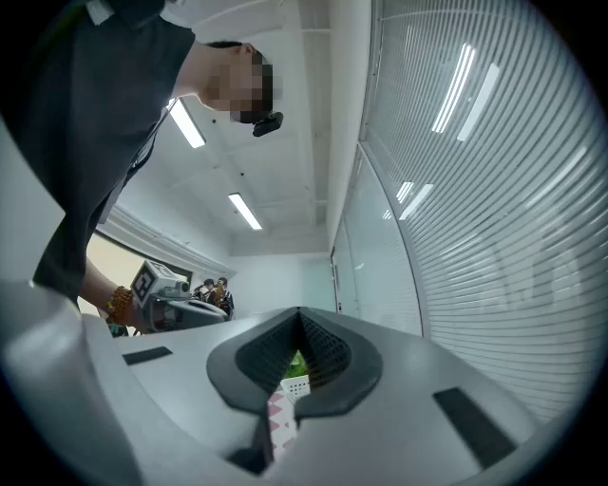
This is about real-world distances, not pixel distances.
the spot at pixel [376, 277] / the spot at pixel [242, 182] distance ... 2.9 metres
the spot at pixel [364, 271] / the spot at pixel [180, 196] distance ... 3.8 metres
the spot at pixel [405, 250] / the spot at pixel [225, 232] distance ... 4.6 metres
